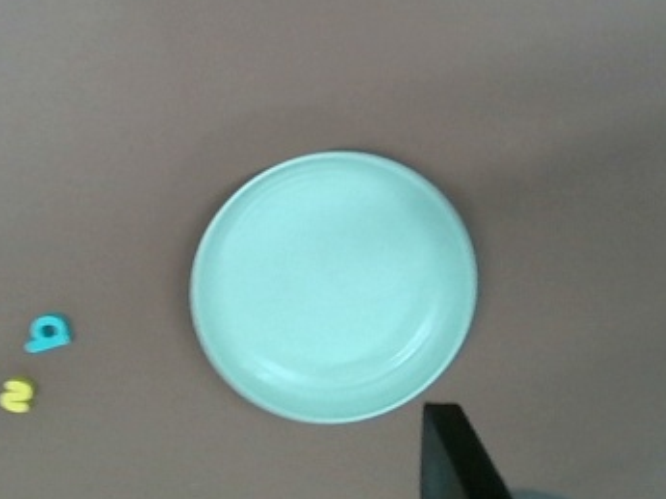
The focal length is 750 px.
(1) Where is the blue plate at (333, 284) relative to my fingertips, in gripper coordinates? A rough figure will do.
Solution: right: 7 centimeters, down: 8 centimeters and forward: 37 centimeters
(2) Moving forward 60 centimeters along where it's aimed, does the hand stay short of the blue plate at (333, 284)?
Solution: no
